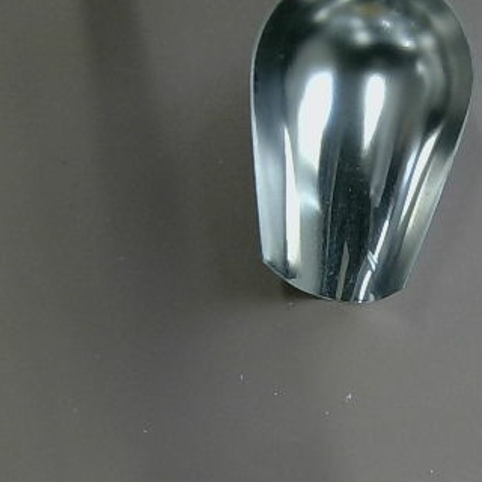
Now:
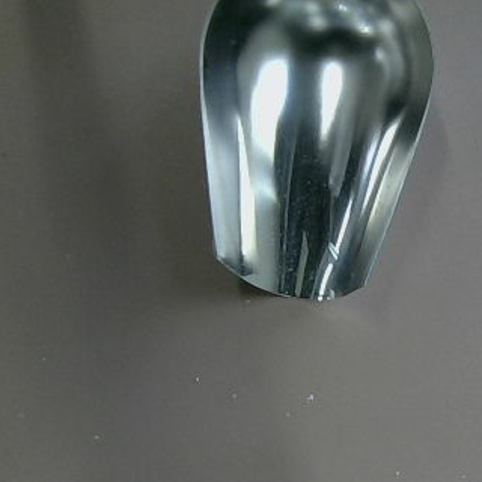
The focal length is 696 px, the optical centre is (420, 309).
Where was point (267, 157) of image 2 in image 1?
[312, 166]
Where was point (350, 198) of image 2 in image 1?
[389, 205]
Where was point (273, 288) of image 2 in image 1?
[315, 291]
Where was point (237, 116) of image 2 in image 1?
[284, 127]
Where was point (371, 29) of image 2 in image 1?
[412, 43]
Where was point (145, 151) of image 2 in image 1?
[195, 159]
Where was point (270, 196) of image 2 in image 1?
[314, 204]
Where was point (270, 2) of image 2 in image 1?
[317, 18]
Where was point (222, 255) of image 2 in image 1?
[268, 258]
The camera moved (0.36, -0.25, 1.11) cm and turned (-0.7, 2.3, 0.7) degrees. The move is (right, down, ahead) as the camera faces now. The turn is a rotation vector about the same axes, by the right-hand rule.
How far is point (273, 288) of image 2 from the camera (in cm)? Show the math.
Match in image 1: (315, 291)
Lens distortion: small
Without the rotation = (315, 291) rotated by (0.7, -2.3, -0.7) degrees = (286, 284)
Shift in x = 286 − 273 = 13 px
Pixels from centre = 286 − 420 = -134 px
Depth = (focal length × move right − pixels from centre × move ahead) ÷ shift = (696 × 0.36 − (-134) × 1.11) ÷ 13 = (250.56 − (-148.74)) ÷ 13 = 399.3 ÷ 13 = 30.7 cm
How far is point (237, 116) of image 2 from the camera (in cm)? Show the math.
Match in image 1: (284, 127)
Lens distortion: small
Without the rotation = (284, 127) rotated by (0.7, -2.3, -0.7) degrees = (252, 118)
Shift in x = 252 − 237 = 15 px
Pixels from centre = 252 − 420 = -168 px
Depth = (focal length × move right − pixels from centre × move ahead) ÷ shift = (696 × 0.36 − (-168) × 1.11) ÷ 15 = (250.56 − (-186.48)) ÷ 15 = 437.04 ÷ 15 = 29.1 cm
